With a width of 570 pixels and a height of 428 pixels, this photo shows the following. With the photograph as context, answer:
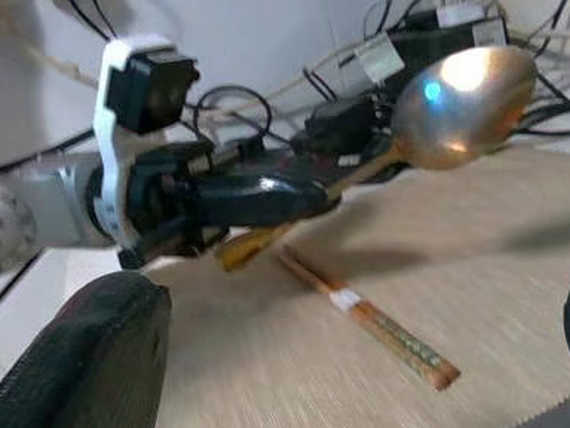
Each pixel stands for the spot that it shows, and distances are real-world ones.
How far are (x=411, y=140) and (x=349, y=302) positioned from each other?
0.368 ft

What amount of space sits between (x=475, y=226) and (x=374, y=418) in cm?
20.1

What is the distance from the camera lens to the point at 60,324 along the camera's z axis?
8.1 centimetres

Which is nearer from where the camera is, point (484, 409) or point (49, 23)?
point (484, 409)

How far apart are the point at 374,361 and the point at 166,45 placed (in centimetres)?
20.1

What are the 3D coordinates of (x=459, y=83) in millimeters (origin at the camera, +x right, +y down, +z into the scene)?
(79, -58, 265)

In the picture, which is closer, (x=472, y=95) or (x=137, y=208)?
(x=472, y=95)

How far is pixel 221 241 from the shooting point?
1.172 feet

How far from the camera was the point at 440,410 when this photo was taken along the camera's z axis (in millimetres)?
240

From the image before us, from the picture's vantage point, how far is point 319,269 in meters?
0.41

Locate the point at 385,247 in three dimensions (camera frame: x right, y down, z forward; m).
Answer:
(0.072, 0.024, 0.418)

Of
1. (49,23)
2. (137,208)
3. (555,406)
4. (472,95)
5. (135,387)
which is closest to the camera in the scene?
(135,387)

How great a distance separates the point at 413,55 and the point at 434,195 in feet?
0.80

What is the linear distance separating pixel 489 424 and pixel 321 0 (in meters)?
0.67

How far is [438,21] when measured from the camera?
65.8 centimetres

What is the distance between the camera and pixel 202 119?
30.76 inches

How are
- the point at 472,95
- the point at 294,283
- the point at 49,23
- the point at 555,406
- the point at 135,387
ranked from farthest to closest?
the point at 49,23
the point at 294,283
the point at 472,95
the point at 555,406
the point at 135,387

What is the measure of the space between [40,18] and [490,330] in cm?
65.0

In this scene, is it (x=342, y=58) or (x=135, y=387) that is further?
(x=342, y=58)

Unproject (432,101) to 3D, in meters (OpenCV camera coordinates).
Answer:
(0.068, -0.051, 0.272)

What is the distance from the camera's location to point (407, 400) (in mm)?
253

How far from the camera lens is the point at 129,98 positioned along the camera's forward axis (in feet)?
1.05

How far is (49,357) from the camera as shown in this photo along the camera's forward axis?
7.3cm
